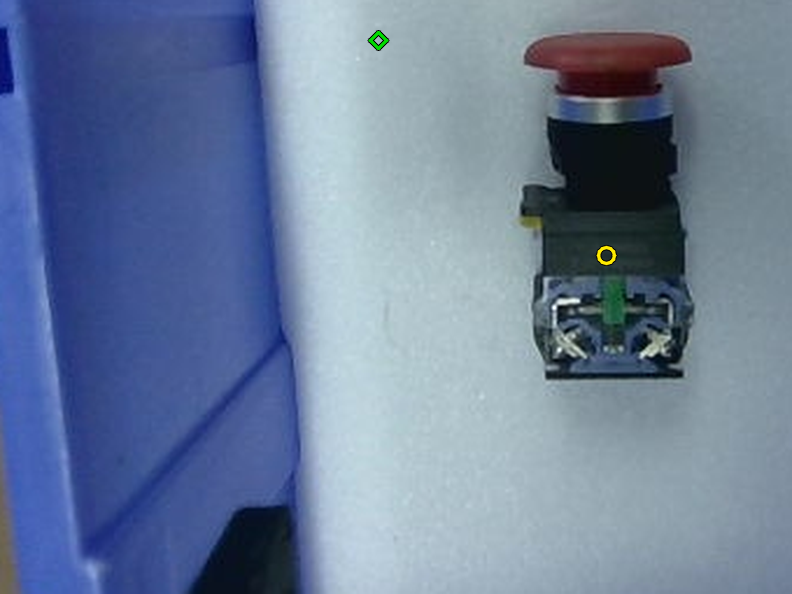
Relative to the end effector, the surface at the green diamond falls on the left.
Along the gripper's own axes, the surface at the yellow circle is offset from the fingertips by 0.000 m left, 0.022 m up and 0.086 m forward.
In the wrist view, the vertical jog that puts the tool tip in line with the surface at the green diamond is 0.069 m up.
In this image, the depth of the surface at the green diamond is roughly 0.270 m.
